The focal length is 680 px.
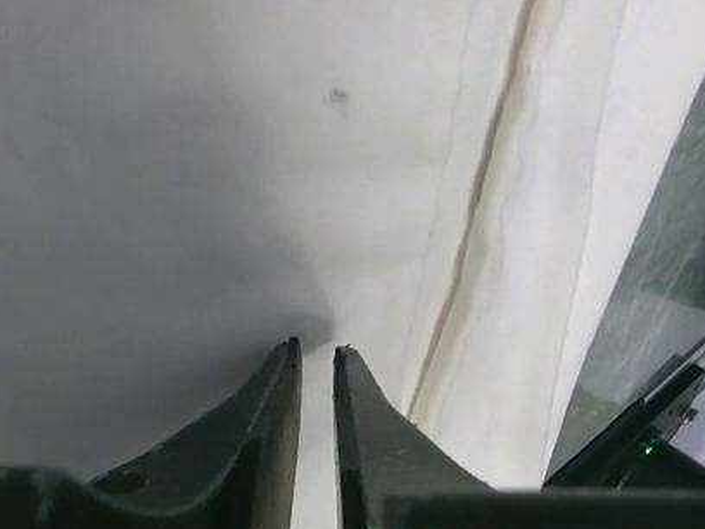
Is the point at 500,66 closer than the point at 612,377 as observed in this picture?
Yes

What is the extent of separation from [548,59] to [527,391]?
0.127 meters

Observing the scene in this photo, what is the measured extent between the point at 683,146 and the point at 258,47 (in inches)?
8.61

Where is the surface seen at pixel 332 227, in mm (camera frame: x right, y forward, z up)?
(-4, 144, 8)

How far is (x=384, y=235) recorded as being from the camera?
15.7 centimetres

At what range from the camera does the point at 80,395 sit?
0.119 metres

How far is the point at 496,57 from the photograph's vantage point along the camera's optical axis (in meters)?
0.156

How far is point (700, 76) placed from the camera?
225 millimetres

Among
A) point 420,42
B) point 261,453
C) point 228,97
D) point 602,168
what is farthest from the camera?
point 602,168

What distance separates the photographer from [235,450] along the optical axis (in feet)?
0.283

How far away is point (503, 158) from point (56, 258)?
0.112 m

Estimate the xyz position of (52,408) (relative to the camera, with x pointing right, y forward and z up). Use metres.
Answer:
(-0.052, 0.117, -0.025)

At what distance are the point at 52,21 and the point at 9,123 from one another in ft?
0.049

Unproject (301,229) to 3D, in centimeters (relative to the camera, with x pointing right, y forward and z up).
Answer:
(-1.0, 13.9, 0.7)

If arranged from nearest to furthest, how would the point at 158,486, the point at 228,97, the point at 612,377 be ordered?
the point at 158,486, the point at 228,97, the point at 612,377

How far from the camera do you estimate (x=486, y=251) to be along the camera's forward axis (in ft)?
0.613

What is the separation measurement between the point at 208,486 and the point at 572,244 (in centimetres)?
17.5

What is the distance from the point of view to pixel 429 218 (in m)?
0.165

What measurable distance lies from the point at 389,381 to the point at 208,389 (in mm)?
64

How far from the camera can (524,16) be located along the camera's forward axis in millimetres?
157

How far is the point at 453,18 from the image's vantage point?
5.56 inches

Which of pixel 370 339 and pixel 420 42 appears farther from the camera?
pixel 370 339

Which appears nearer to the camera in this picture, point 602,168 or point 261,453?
point 261,453
